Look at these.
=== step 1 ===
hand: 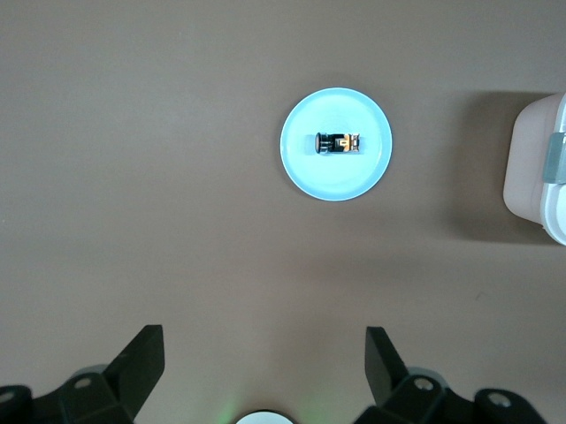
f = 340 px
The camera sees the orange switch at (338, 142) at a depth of 54.8 cm.
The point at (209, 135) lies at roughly 58.8 cm from the camera.
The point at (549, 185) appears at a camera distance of 44.6 cm.
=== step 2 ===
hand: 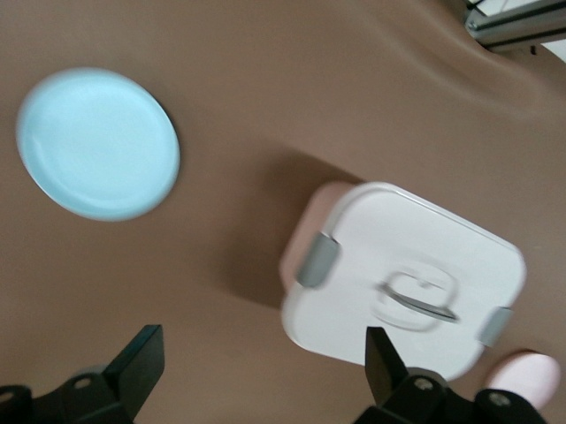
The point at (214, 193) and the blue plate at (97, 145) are 16.5 cm apart.
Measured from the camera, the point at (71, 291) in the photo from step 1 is 64.1 cm away.
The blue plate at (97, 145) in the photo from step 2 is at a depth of 44.6 cm.
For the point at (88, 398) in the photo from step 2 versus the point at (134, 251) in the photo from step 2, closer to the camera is the point at (88, 398) in the photo from step 2.
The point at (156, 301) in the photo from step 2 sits 53.6 cm from the camera.
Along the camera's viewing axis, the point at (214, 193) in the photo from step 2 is 50.7 cm out.
